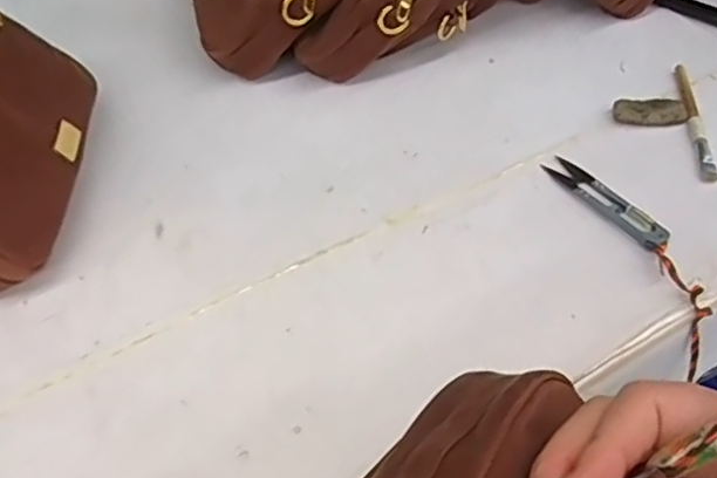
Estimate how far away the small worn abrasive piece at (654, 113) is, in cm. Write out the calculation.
Edge pixels: (611, 112), (687, 113)
Physical span ≈ 5.7 cm
Span in the image = √((687 − 611)² + (113 − 112)²) = 76 px
Focal length ≈ 700 px
Depth = focal length × physical span / span in the image = 700 × 5.7 / 76 = 52.5 cm
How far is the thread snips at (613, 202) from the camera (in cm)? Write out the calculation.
Edge pixels: (555, 158), (668, 242)
Physical span ≈ 9.2 cm
Span in the image = √((668 − 555)² + (242 − 158)²) = 141 px
Depth = focal length × physical span / span in the image = 700 × 9.2 / 141 = 45.7 cm
